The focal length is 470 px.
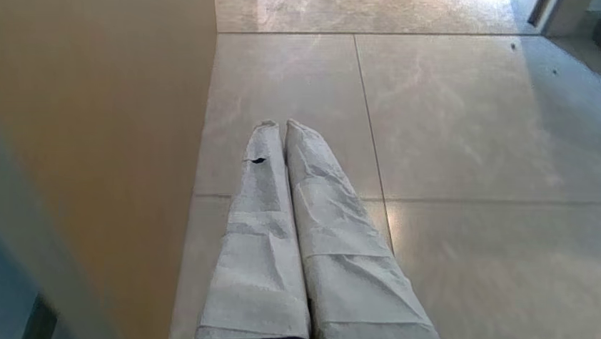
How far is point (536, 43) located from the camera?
138.3cm

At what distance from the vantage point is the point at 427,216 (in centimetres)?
95.1

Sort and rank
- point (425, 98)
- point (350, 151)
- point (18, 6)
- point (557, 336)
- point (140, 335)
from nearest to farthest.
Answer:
point (18, 6)
point (140, 335)
point (557, 336)
point (350, 151)
point (425, 98)

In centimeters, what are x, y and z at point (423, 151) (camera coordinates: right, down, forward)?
(26.6, -4.0, 107.3)

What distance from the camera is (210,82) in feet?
3.930

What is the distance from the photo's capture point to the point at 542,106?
3.932 feet

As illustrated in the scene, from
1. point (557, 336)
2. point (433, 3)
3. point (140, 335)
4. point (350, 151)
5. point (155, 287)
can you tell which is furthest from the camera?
point (433, 3)

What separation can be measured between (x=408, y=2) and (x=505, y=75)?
414mm

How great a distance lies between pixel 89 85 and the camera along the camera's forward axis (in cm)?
39.5

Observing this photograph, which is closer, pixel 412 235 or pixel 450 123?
pixel 412 235

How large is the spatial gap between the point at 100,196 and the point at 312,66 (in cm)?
91.5

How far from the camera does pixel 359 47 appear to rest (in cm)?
133.1

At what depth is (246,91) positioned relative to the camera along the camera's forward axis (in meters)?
1.180

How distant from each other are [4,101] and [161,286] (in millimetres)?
479

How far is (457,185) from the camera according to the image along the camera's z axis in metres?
1.011

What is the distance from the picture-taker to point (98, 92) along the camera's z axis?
41.9cm

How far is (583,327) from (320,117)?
637mm

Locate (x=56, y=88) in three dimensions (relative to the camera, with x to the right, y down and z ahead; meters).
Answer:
(-0.185, -0.061, 0.332)

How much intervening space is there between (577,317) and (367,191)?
0.404 metres

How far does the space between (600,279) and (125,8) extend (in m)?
0.891

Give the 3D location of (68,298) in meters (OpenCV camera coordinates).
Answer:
(-0.222, 0.124, 0.425)

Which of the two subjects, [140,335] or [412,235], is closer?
[140,335]

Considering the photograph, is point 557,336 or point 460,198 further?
point 460,198
